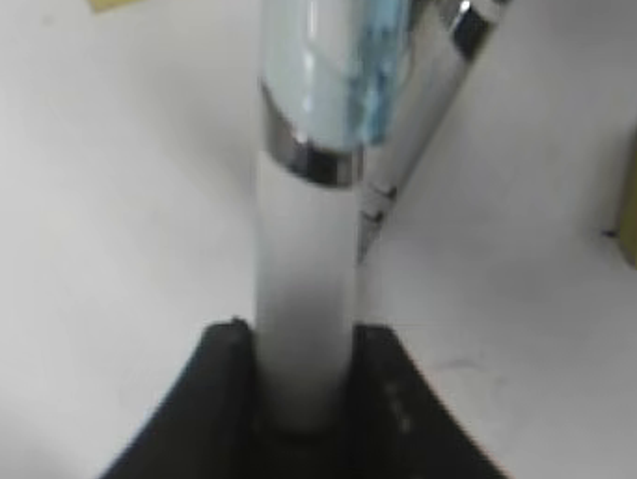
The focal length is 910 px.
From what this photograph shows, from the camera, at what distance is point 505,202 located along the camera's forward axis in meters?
0.161

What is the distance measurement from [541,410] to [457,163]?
0.178ft

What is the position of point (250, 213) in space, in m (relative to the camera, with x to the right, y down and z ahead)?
(-0.012, -0.005, 0.165)

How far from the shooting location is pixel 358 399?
4.03 inches

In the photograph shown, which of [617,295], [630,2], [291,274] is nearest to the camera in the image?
[291,274]

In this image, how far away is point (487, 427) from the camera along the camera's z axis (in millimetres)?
184

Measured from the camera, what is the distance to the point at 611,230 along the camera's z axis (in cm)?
16.2

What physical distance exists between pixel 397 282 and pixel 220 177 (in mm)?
38

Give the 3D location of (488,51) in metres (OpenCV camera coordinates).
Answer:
(0.028, -0.031, 0.148)

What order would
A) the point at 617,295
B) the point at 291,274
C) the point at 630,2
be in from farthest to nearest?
the point at 617,295 → the point at 630,2 → the point at 291,274

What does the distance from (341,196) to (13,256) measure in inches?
3.90

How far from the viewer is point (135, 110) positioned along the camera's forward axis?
0.516 ft

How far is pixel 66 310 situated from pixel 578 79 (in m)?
0.104

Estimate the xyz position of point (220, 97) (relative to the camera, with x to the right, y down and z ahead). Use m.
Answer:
(-0.017, -0.024, 0.155)

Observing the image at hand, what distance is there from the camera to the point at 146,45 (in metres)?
0.151

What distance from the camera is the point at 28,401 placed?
0.189 m

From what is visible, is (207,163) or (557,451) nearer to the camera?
(207,163)

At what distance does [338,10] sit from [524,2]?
0.223 ft

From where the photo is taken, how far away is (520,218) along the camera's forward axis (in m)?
0.162

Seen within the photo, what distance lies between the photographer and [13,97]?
158 millimetres

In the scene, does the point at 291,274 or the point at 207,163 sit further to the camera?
the point at 207,163

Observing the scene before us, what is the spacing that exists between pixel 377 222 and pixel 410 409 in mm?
67

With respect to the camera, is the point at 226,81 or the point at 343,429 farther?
the point at 226,81
